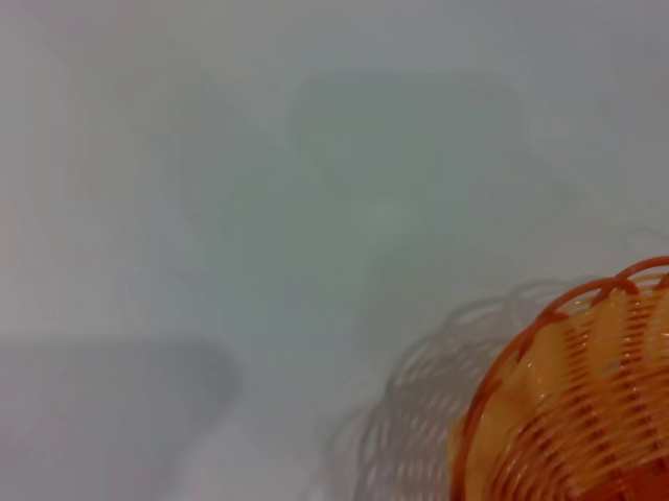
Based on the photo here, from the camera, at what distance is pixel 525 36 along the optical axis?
30.6 centimetres

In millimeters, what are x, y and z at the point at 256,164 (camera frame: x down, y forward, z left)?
(-34, 244, 27)

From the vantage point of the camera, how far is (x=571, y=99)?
29.8 centimetres

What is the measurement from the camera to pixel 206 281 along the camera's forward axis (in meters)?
0.221

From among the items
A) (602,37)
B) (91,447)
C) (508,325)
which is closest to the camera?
(91,447)

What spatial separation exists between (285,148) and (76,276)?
0.091 metres

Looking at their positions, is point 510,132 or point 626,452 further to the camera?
point 510,132

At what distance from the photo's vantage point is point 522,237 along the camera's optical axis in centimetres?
26.1

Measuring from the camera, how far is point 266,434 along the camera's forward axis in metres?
0.207

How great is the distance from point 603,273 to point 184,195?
17.2 centimetres

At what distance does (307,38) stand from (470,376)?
15.6 cm

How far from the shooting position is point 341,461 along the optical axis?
0.209 meters

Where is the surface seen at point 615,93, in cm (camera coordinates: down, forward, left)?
(-7.7, 30.7, -13.7)

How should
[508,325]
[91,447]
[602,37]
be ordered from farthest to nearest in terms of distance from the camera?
[602,37], [508,325], [91,447]

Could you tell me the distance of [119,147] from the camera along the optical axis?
0.765ft

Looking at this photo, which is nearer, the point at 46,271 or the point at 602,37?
the point at 46,271

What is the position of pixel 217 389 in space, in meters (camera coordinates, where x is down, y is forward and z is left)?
(0.045, 0.208, 0.036)

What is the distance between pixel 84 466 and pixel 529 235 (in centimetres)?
18.5

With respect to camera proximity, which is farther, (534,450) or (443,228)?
(443,228)

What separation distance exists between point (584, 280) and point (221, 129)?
158 mm

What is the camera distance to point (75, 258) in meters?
0.214

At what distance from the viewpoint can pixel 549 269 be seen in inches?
10.17

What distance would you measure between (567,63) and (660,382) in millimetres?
156
